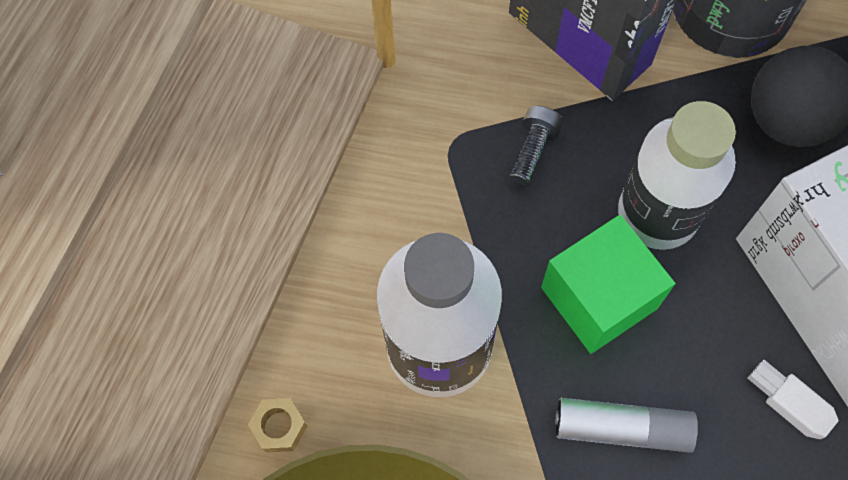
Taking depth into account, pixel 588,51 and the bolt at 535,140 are 6.1 cm apart.
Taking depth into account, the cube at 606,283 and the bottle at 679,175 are 6.6 cm apart.
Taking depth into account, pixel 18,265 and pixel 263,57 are 32.6 cm apart.
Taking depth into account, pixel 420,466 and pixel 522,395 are 7.9 cm apart.
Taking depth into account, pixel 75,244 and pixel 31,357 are 26.5 cm apart.
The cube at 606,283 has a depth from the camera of 52.0 cm.
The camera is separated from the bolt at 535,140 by 58.2 cm.
